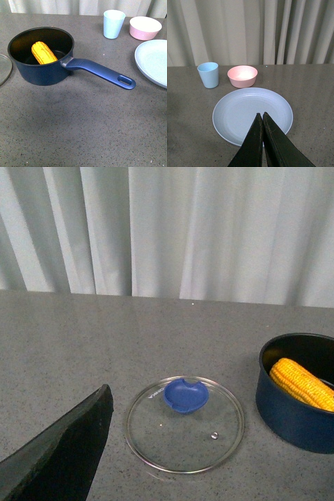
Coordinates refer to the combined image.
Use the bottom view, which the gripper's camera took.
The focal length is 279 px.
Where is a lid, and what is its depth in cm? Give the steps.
Pixel: (184, 424)
Endpoints: (124, 425), (244, 425)
Size in the image = 244 - 124 = 120 px
Real size: about 16.6 cm
Depth = focal length * real size / size in the image = 279 * 16.6 / 120 = 38.6 cm
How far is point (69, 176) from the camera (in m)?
0.600
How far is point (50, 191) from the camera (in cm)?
59.4
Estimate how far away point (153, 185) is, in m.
0.595
